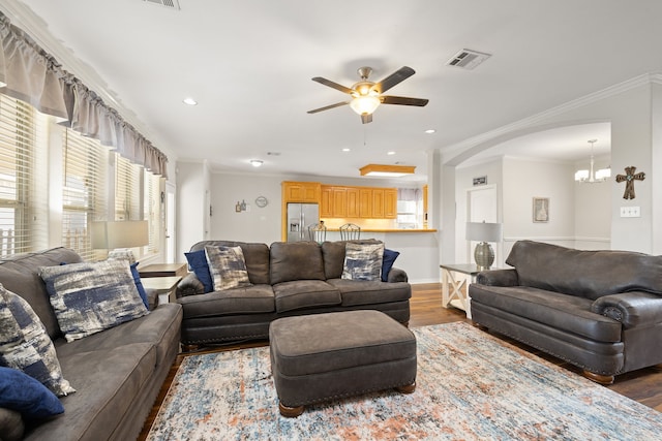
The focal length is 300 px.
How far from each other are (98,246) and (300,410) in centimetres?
215

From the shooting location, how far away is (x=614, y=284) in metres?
2.48

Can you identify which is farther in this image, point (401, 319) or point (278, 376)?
point (401, 319)

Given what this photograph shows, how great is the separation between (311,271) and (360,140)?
8.26ft

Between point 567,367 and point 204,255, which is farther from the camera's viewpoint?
point 204,255

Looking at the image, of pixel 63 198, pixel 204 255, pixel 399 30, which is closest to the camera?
pixel 399 30

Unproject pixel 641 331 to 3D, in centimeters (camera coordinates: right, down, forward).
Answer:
(223, 80, 214)

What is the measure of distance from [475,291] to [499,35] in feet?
7.66

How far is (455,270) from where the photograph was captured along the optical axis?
12.0 ft

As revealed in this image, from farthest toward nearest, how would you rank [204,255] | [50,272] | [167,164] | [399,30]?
[167,164], [204,255], [399,30], [50,272]

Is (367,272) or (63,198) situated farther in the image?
(367,272)

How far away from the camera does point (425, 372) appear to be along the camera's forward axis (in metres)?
2.24

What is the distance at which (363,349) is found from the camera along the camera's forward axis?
1791 mm

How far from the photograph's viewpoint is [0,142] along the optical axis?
185cm

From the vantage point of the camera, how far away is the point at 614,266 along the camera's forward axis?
2.56 metres

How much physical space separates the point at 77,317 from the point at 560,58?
3.87 meters

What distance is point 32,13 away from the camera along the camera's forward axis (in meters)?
1.89

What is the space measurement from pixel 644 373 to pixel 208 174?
7.49 metres

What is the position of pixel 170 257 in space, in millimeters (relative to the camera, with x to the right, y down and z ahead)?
(-3127, 724, 5801)

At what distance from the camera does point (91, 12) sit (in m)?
1.89

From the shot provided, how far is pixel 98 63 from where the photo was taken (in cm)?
249

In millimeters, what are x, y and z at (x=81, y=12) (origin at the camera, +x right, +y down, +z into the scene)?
(-1583, -1317, 1891)

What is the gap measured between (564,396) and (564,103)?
3052 mm
